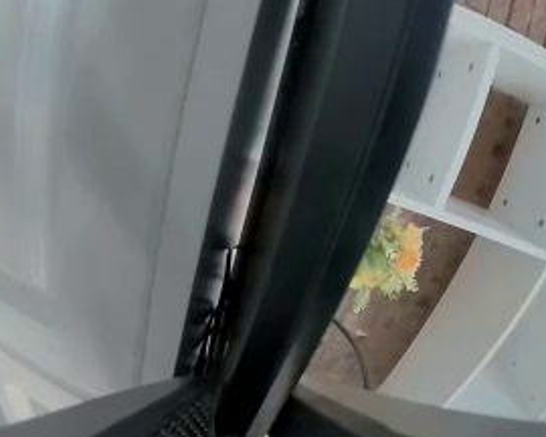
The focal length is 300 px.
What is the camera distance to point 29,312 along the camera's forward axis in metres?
0.133

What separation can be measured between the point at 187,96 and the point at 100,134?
1.45 inches

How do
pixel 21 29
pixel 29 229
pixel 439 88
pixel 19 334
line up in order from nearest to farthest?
pixel 21 29
pixel 29 229
pixel 19 334
pixel 439 88

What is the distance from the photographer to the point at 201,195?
101 millimetres

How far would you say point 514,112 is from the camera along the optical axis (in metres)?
0.617

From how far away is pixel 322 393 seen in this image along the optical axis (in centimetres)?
9.0

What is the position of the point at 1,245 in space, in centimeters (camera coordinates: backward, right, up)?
(-12.3, -14.0, -1.5)

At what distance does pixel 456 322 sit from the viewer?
63.7 cm

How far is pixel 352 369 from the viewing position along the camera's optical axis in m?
0.937

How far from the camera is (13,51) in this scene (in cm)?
8.9

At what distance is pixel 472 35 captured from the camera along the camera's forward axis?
13.70 inches

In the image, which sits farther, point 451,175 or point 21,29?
point 451,175

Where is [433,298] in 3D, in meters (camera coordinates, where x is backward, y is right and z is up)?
(-0.812, 0.457, -0.224)

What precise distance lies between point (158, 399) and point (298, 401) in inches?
1.71

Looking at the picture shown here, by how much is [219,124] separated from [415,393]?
83.6 cm

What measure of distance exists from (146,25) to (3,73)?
73 millimetres

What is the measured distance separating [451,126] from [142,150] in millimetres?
468

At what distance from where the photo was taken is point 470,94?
387mm

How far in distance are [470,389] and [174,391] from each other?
83.5 centimetres

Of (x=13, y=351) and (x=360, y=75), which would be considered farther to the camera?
(x=13, y=351)

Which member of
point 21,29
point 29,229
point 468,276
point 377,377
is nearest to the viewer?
point 21,29

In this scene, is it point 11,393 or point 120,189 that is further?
point 11,393

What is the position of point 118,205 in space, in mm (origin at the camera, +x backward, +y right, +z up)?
(-106, -58, 5)
